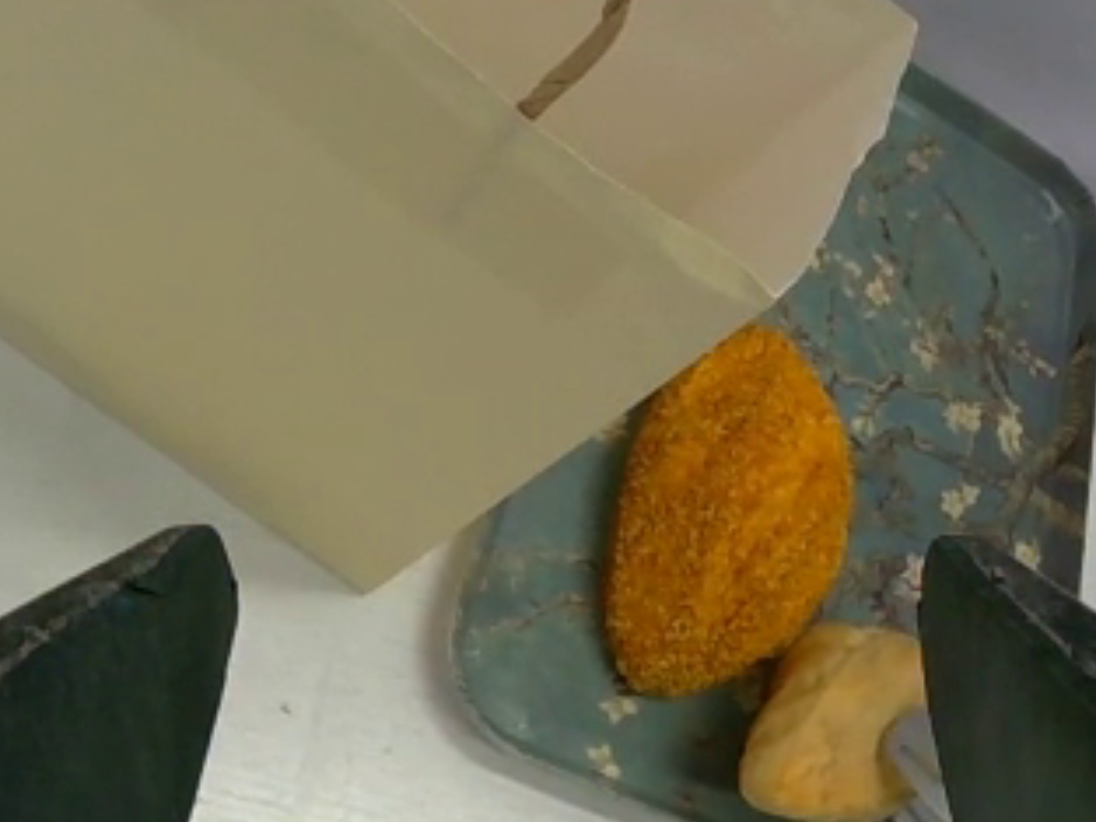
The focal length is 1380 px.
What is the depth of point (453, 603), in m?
0.539
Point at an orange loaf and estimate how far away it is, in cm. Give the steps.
Position in the image: (733, 508)
Endpoints: (622, 496), (846, 533)
Span in pixels = √((846 - 622)² + (533 - 496)²) = 227 px
Real span ≈ 9.5 cm
Depth = focal length · real span / span in pixels = 1380 · 9.5 / 227 = 57.8 cm
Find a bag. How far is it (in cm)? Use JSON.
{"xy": [243, 148], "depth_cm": 34.4}
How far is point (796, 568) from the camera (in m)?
0.553
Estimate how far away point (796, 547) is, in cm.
55.2
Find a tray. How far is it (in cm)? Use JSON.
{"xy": [943, 309], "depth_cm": 72.6}
